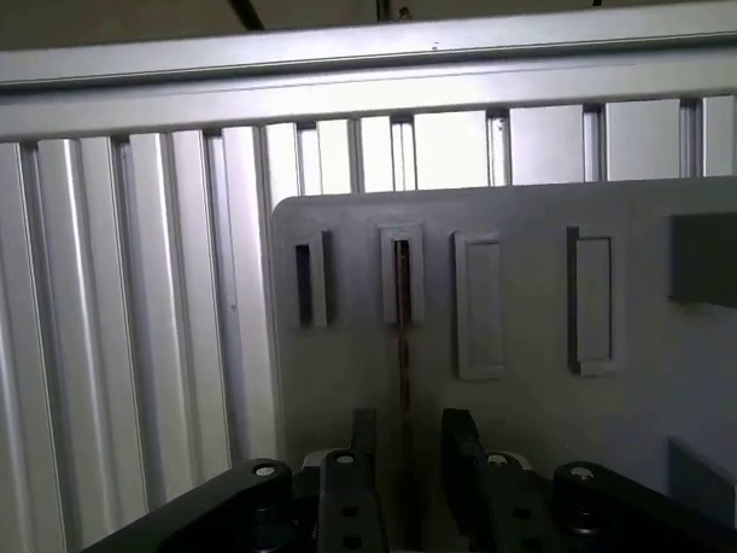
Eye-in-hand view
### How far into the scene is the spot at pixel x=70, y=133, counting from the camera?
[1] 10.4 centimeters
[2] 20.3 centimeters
2

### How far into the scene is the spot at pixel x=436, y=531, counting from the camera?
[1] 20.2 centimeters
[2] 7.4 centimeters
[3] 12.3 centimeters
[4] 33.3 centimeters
1

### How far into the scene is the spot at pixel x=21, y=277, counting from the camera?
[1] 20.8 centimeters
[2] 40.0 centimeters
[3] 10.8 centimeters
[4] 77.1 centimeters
1

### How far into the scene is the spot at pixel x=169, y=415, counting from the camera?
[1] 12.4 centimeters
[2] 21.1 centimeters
2

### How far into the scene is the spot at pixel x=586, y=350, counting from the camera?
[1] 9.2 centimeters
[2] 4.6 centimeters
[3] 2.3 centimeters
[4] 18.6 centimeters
4

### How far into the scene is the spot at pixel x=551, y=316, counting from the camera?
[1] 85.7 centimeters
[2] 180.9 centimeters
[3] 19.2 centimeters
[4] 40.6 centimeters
3

